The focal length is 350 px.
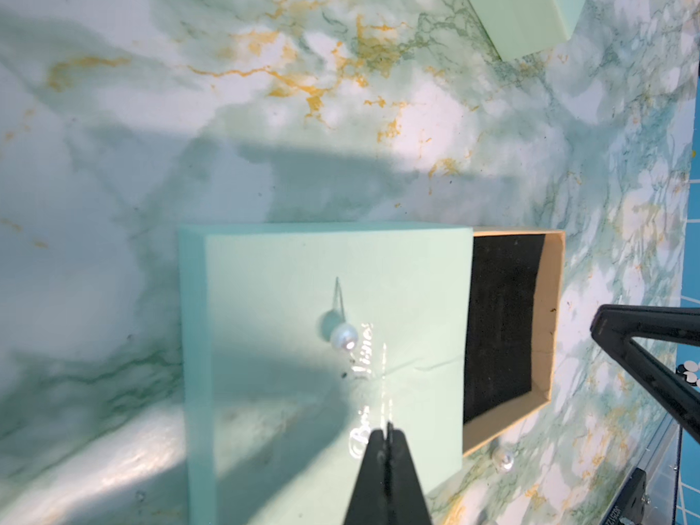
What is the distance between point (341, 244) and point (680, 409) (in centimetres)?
16.9

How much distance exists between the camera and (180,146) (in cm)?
10.3

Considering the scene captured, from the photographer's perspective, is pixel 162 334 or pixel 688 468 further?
pixel 688 468

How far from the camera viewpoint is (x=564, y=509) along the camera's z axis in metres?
0.30

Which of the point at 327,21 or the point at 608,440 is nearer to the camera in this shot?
the point at 327,21

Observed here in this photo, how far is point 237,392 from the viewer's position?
0.279 feet

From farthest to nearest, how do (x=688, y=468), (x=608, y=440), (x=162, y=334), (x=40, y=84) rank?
1. (x=688, y=468)
2. (x=608, y=440)
3. (x=162, y=334)
4. (x=40, y=84)

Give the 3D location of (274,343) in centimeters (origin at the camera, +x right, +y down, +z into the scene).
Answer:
(-1.8, 1.9, 8.9)

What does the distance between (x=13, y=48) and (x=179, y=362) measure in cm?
8.2

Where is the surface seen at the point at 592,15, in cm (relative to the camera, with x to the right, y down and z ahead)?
(17.2, -16.5, 23.2)

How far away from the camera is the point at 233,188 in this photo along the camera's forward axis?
0.11 m

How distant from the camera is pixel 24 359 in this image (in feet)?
0.30

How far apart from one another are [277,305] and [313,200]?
5.1cm

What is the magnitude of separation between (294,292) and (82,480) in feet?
0.25

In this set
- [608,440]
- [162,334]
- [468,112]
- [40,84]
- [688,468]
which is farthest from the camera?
[688,468]

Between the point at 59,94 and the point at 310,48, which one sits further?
the point at 310,48

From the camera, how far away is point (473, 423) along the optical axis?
16.1 centimetres

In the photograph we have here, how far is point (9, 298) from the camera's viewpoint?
8.8 centimetres

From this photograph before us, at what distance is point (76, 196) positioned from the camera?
0.302 ft

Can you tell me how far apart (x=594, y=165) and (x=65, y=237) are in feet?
1.05

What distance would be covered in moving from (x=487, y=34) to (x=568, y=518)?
1.222 ft

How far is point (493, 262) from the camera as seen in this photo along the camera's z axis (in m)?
0.16

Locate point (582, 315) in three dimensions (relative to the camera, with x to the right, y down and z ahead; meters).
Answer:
(0.193, 0.041, 0.276)
